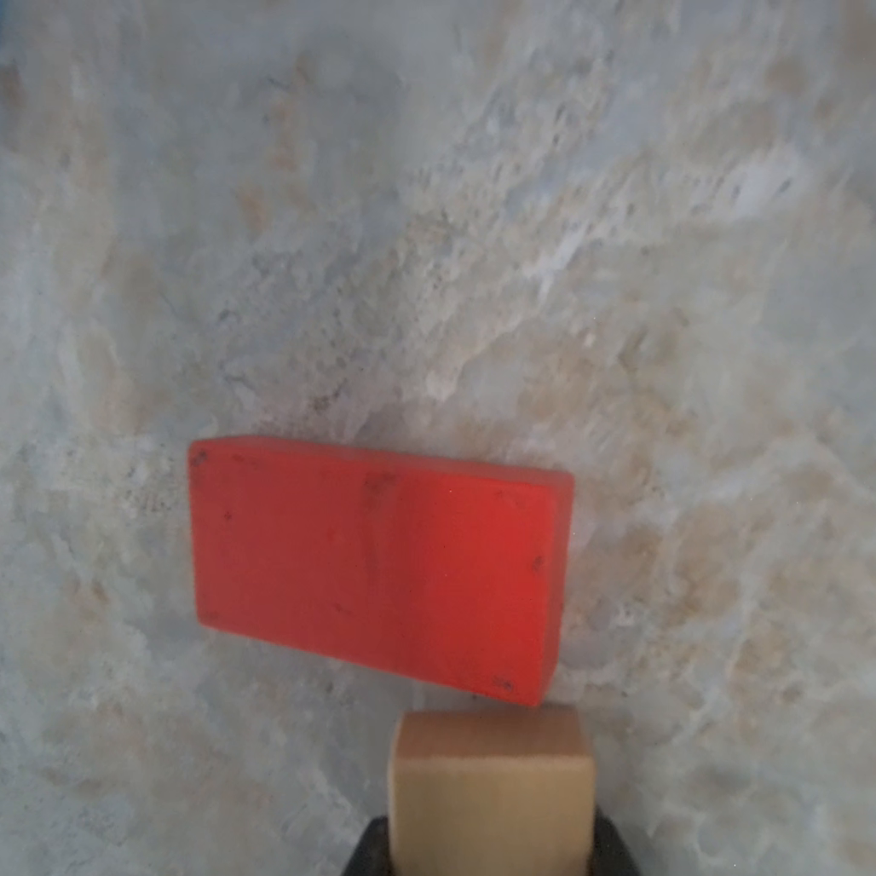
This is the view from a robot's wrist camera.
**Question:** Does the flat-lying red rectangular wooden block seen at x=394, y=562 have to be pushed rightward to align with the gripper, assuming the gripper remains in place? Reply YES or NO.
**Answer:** YES

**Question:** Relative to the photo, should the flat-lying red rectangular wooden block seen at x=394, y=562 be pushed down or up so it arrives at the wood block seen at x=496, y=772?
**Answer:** down

